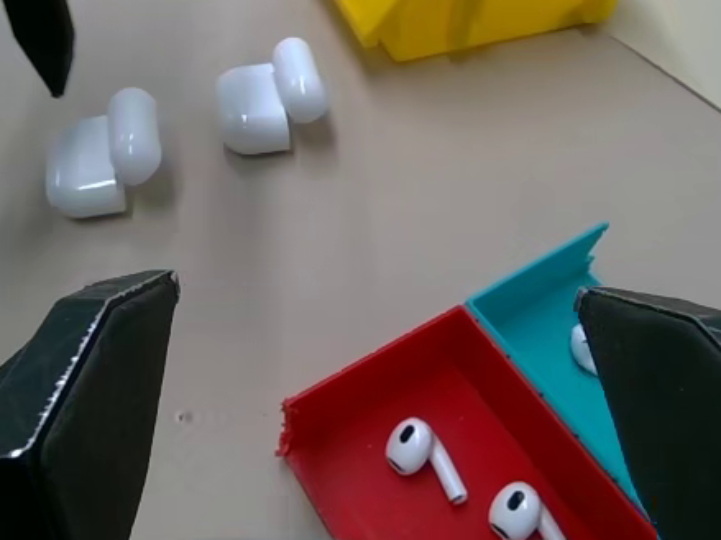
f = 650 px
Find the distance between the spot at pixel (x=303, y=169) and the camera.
I'd estimate 28.9 centimeters.
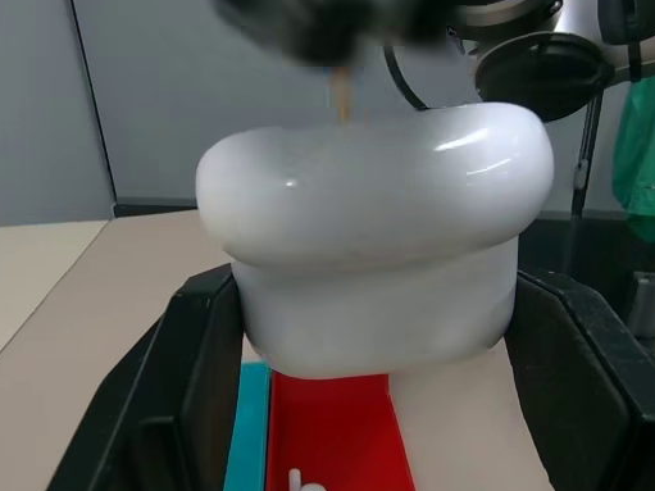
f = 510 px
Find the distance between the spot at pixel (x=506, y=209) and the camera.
I'd estimate 6.9 centimeters.
